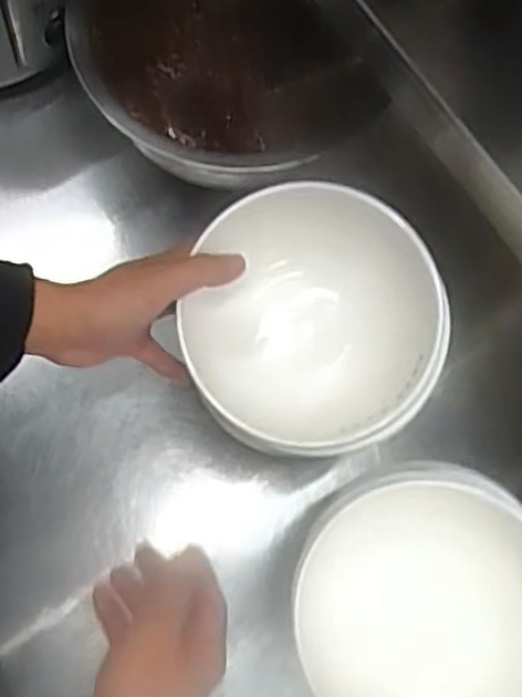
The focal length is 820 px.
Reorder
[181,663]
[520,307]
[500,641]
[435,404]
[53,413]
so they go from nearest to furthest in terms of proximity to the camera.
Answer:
1. [181,663]
2. [500,641]
3. [53,413]
4. [520,307]
5. [435,404]

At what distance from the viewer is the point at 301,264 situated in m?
0.57

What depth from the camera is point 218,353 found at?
23.33 inches

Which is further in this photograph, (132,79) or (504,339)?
(504,339)

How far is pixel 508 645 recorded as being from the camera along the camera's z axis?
535 mm

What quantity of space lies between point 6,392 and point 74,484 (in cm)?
10.4

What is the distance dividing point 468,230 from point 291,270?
0.26 meters

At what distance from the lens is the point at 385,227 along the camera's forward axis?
0.55m

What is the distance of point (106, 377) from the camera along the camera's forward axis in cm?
72.5

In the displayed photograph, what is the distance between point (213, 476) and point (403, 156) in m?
0.33

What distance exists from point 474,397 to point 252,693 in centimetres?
37.1

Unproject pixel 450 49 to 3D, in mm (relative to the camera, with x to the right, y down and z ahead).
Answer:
(126, -202, 563)

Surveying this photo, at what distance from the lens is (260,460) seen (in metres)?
0.71

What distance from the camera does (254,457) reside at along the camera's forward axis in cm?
71.1

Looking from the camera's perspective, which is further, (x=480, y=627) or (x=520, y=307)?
(x=520, y=307)

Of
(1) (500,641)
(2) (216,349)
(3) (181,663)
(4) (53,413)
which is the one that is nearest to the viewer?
(3) (181,663)

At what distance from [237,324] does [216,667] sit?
0.23 metres

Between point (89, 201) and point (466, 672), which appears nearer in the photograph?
point (466, 672)

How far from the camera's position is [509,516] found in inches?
20.88

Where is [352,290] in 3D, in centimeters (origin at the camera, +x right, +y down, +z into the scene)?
(6.1, -4.1, 57.3)

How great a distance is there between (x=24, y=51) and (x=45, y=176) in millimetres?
118

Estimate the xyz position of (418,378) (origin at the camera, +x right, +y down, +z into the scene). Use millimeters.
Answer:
(98, 19, 542)

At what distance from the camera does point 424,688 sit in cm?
54.2
